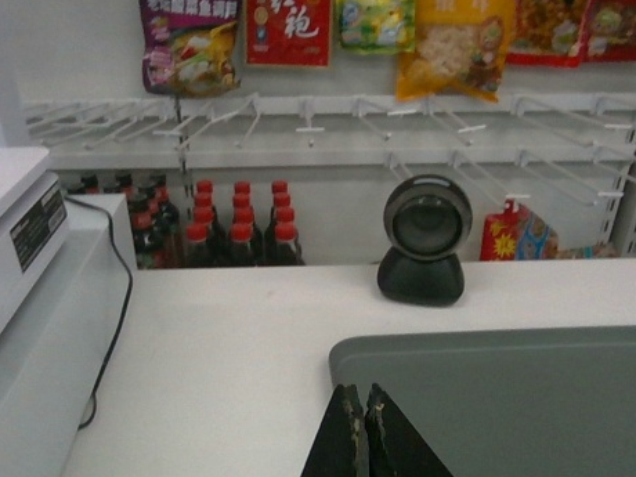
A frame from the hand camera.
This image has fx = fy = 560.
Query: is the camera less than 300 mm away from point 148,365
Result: nope
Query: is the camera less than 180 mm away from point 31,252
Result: nope
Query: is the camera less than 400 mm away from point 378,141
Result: nope
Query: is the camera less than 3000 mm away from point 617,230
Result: yep
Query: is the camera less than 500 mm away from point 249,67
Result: nope
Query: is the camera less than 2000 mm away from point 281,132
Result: yep
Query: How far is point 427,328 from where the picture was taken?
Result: 566 mm
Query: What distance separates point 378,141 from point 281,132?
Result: 180 mm
